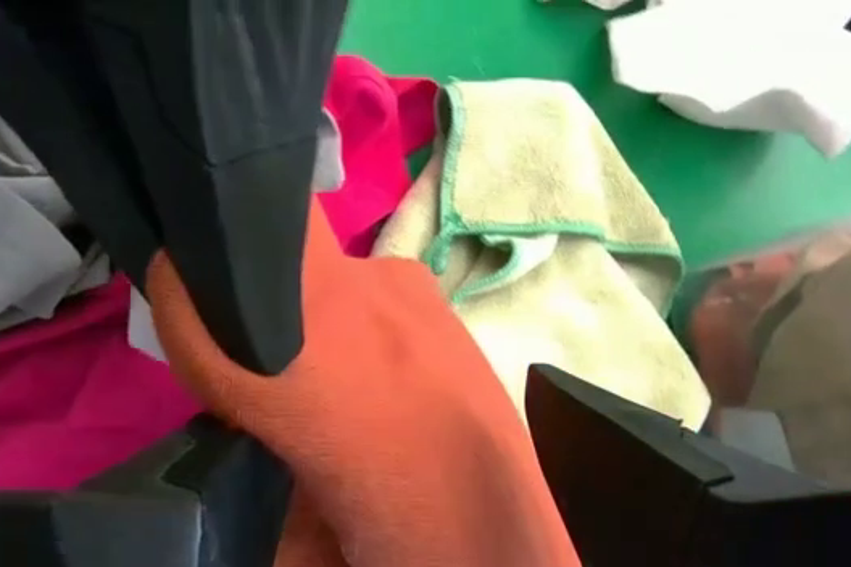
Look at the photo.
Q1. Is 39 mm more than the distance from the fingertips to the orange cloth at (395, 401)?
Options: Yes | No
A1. Yes

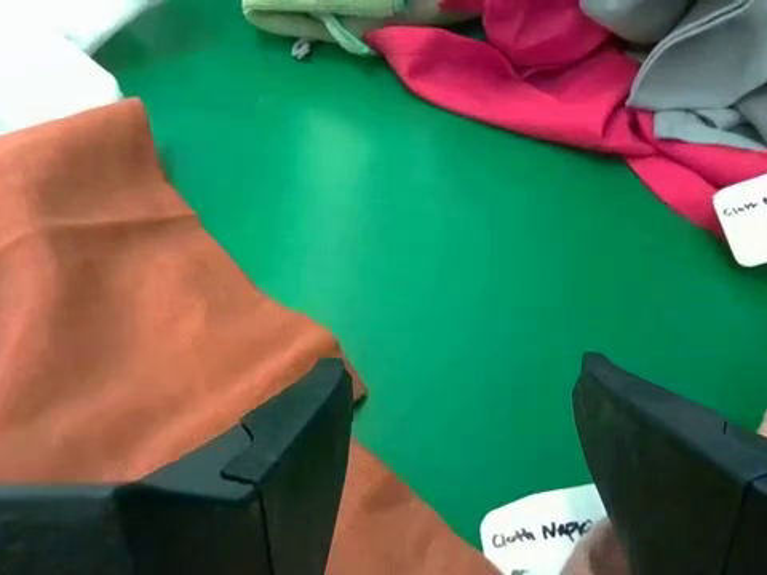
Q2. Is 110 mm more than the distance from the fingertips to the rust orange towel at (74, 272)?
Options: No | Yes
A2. No

